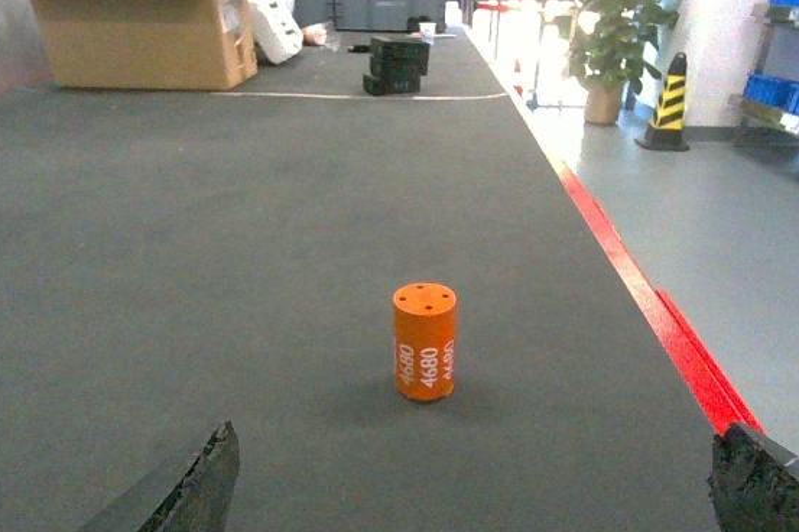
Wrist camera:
Question: What is the maximum extent of the orange cap? In millimeters, please. Just the number.
Answer: 88

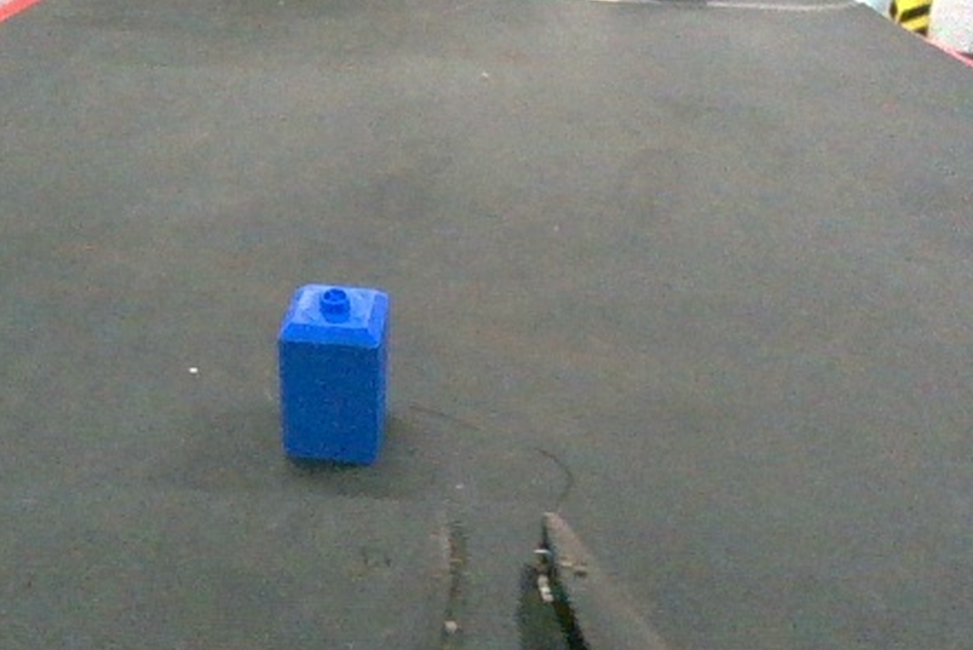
Question: What is the maximum extent of the small bright blue plastic block seen at (333,340)? In millimeters, please. Just the number.
Answer: 82

